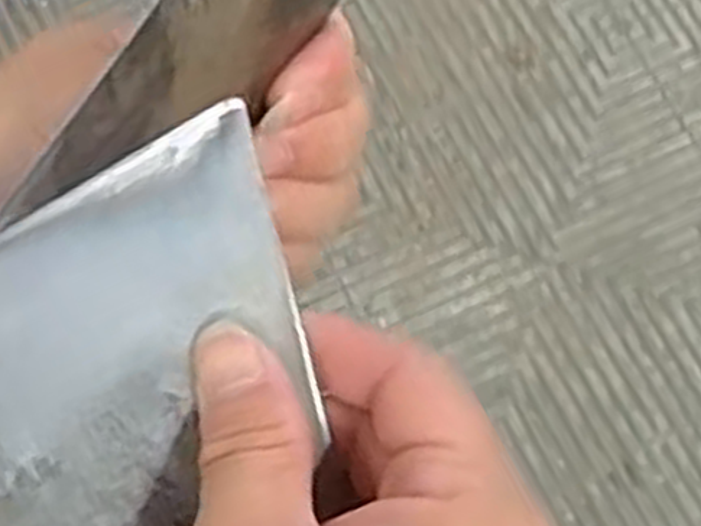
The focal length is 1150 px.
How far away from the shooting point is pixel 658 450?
787mm

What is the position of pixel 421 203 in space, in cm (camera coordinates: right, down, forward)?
(4.9, -4.1, 81.5)

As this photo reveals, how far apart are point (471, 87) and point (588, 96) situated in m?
0.086

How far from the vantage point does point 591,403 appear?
79.3 centimetres

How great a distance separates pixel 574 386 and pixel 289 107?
584 millimetres

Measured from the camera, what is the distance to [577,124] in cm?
86.1

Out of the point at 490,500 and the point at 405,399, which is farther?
the point at 405,399

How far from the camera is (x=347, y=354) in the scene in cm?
23.1

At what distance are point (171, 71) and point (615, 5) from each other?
0.736 metres

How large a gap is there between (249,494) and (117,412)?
1.52 inches

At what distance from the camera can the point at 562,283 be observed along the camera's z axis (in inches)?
32.30

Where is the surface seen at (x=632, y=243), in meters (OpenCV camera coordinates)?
(0.199, -0.013, 0.836)

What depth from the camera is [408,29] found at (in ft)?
3.047

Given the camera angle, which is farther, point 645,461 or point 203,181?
point 645,461

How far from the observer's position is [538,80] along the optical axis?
0.869m

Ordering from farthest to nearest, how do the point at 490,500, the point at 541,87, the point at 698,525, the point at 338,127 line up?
the point at 541,87, the point at 698,525, the point at 338,127, the point at 490,500

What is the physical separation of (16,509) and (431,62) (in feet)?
2.362

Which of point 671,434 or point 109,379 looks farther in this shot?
point 671,434

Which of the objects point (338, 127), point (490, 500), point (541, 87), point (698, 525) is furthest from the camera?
point (541, 87)

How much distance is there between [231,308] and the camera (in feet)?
0.764

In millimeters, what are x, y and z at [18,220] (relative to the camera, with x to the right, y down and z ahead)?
(-65, -8, 220)

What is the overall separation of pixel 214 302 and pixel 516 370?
59.0 centimetres

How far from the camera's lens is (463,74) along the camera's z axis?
881 mm
